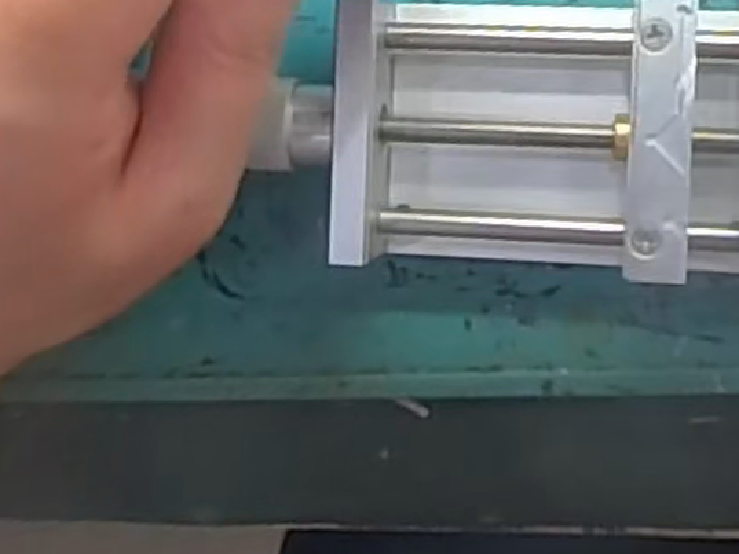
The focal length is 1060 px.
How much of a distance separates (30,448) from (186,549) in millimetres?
937

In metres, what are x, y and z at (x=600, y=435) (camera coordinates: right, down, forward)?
(0.053, 0.036, 0.245)

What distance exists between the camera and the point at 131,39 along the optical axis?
0.482 ft

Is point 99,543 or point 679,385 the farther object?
point 99,543

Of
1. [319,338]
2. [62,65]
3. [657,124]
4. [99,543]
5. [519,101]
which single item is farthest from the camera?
[99,543]

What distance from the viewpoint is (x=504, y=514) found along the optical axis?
253 mm

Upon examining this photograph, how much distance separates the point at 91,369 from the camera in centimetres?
26.5

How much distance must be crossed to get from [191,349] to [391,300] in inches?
1.97

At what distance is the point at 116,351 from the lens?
26.3 centimetres

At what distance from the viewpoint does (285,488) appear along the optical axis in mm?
267

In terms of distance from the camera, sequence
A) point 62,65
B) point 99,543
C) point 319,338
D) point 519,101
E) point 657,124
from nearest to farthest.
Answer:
1. point 62,65
2. point 657,124
3. point 519,101
4. point 319,338
5. point 99,543

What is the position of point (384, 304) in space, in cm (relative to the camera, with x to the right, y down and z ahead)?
(0.4, 0.6, 25.1)

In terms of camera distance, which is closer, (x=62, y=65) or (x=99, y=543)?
(x=62, y=65)

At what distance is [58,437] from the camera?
0.904 feet

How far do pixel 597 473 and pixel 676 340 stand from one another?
3.6cm

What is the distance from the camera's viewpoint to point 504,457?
0.825 ft

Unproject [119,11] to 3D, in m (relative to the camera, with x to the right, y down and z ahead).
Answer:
(-0.034, -0.036, 0.143)

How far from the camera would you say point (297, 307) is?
254 millimetres

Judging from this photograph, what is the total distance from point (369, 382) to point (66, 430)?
0.256 feet

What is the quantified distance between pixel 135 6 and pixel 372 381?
13.0 centimetres

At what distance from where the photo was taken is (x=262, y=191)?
0.829ft

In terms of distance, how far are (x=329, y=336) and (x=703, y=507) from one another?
9.4 centimetres

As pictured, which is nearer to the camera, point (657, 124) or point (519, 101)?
point (657, 124)
